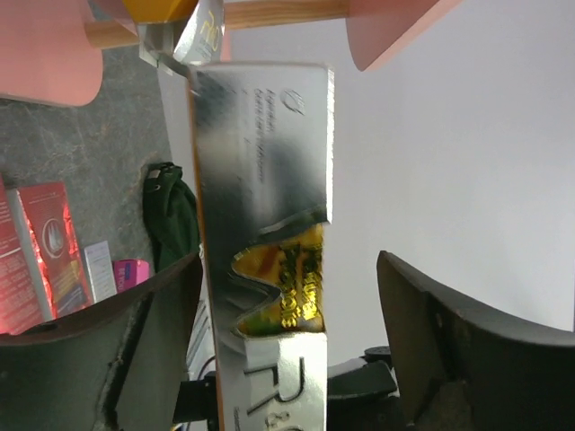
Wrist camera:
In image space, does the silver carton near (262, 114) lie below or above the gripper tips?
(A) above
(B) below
A
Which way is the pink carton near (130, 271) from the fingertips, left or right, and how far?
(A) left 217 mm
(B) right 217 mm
A
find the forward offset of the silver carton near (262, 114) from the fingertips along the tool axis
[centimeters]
1.0 cm
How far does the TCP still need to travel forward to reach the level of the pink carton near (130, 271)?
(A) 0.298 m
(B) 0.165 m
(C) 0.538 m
B
